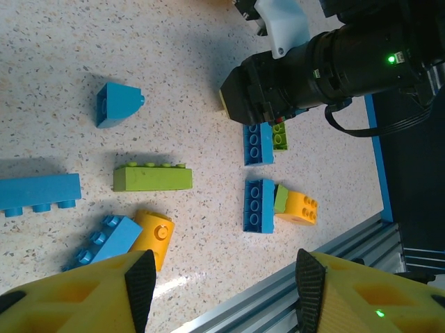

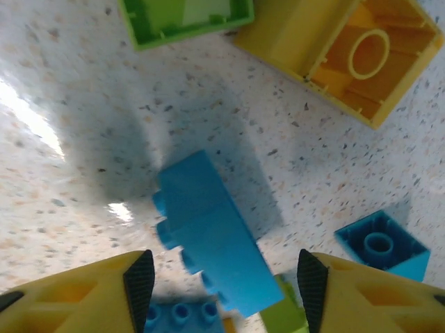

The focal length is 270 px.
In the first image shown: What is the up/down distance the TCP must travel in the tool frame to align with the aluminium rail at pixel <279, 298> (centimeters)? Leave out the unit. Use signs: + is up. -24.9
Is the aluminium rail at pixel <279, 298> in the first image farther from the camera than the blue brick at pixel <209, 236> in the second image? Yes.
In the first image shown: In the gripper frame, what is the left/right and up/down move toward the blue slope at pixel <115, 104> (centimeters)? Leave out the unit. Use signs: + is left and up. [9.1, 1.8]
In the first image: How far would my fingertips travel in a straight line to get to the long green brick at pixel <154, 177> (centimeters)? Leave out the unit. 15.3
